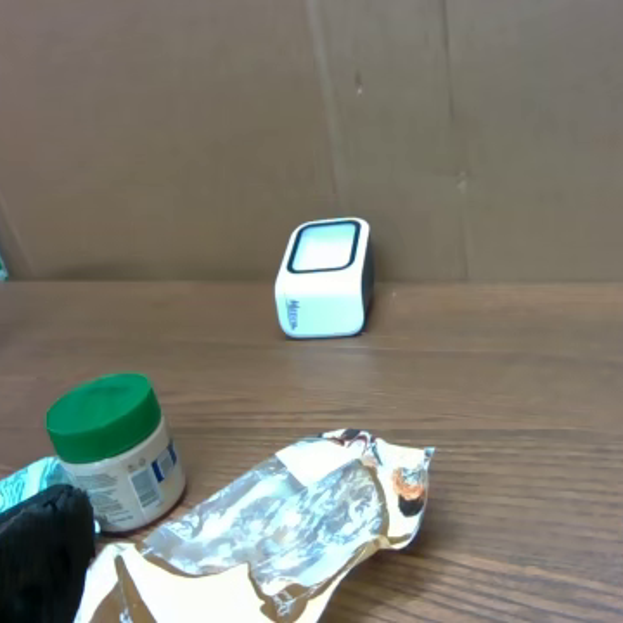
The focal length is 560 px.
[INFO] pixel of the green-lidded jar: x=111, y=452
